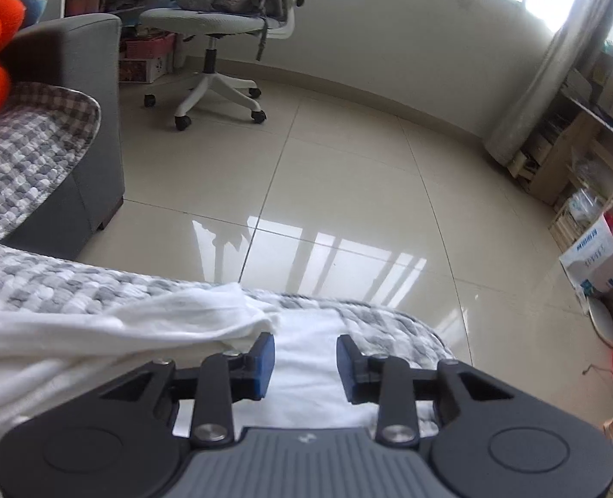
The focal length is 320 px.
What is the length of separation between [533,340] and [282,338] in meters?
0.964

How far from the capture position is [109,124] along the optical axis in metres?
0.556

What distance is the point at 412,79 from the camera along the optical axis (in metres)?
1.615

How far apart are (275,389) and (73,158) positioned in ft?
1.511

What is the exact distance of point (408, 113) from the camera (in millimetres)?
1744

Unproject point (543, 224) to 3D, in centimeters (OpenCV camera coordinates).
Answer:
(128.6, -14.7, 138.5)

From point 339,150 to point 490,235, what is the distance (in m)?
0.693

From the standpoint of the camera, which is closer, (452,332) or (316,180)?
(452,332)

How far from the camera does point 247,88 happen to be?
1451 mm

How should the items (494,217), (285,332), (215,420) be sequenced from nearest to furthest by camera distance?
(215,420)
(285,332)
(494,217)

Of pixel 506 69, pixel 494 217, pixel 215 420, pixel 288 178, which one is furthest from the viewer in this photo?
pixel 506 69

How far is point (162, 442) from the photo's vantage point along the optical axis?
0.049 m

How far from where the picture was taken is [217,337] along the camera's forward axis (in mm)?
171

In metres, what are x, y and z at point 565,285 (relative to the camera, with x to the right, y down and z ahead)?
(1.130, 0.143, 1.051)

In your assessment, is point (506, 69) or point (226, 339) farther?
point (506, 69)

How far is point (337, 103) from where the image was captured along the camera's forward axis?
1647 millimetres

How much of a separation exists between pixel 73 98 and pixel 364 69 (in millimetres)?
1626

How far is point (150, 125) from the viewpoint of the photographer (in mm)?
1080

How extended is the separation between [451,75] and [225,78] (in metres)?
1.274

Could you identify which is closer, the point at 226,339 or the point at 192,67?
the point at 226,339

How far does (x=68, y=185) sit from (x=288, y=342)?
556 mm

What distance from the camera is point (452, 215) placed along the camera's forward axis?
3.718 feet

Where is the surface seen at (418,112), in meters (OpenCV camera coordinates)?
(0.674, -0.831, 1.733)
